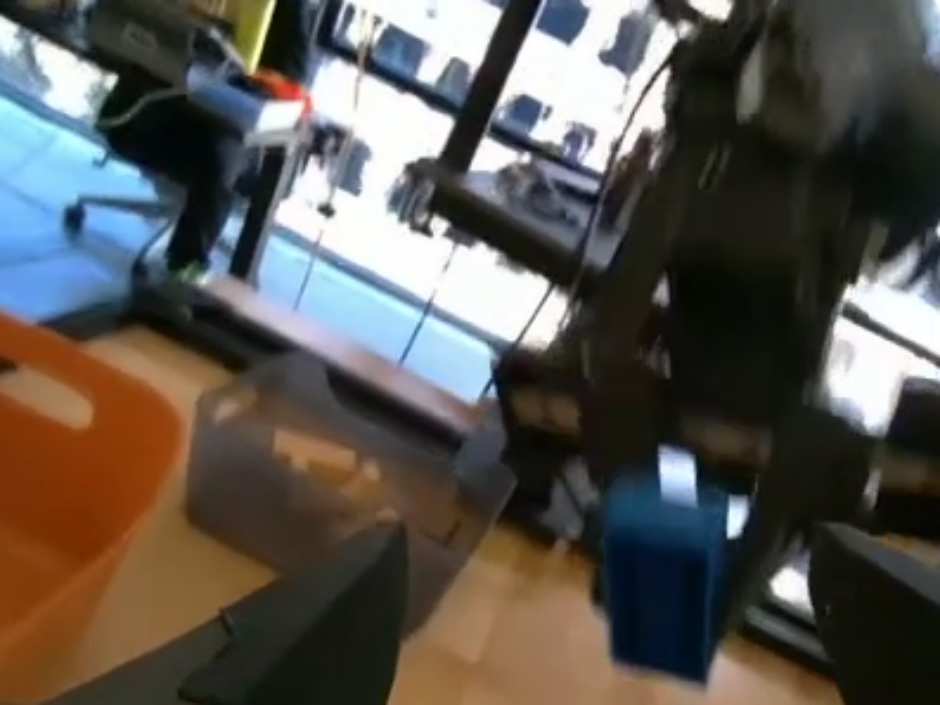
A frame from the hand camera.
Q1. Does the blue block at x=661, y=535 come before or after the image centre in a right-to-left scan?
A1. before

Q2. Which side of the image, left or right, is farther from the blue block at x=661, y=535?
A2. left

